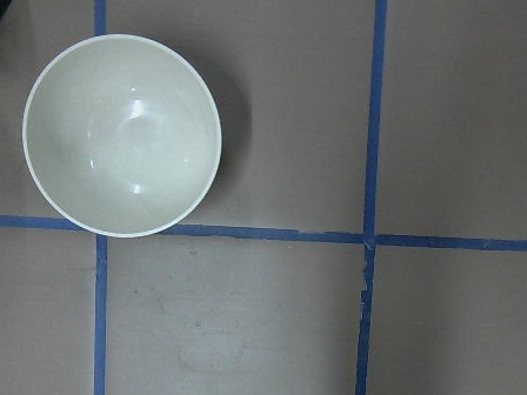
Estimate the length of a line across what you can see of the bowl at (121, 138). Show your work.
Real size ≈ 15.2 cm
Opposite edges: (121, 34), (121, 236)
Size in pixels = 236 − 34 = 202 px
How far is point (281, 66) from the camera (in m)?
0.46
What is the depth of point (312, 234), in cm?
47.5
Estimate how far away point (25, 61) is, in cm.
44.6
